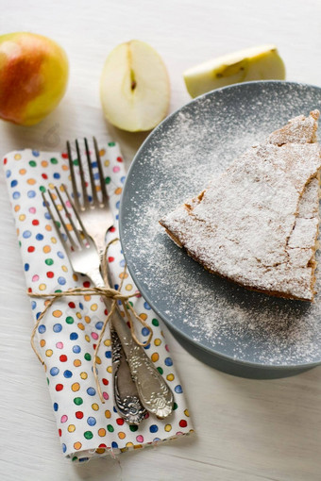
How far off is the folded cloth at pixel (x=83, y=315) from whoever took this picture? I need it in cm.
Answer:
57.2
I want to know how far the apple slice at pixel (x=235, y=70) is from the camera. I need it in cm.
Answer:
60.0
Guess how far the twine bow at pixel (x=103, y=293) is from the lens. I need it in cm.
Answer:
55.8
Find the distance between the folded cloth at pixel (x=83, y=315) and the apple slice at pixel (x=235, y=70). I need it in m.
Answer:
0.207
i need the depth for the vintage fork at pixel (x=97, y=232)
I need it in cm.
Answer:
58.5
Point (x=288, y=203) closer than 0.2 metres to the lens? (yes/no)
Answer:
No.
